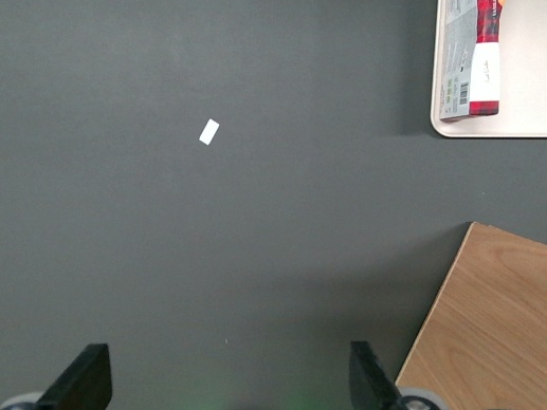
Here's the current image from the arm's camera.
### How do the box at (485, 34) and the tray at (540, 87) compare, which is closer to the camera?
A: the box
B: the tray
A

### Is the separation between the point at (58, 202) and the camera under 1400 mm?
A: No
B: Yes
B

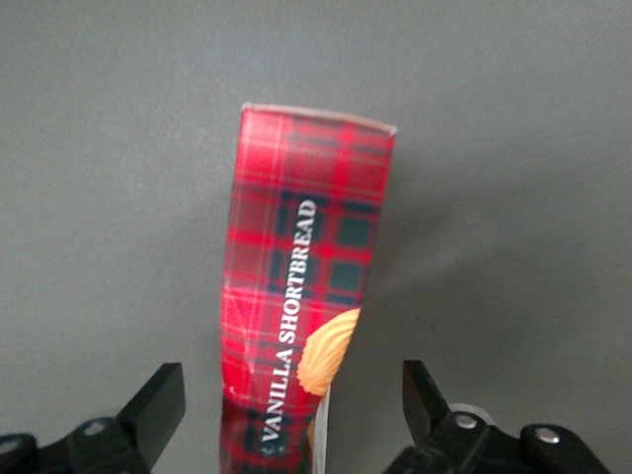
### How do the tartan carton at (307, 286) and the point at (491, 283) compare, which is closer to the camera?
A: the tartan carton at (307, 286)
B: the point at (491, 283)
A

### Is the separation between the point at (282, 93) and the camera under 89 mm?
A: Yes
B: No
B

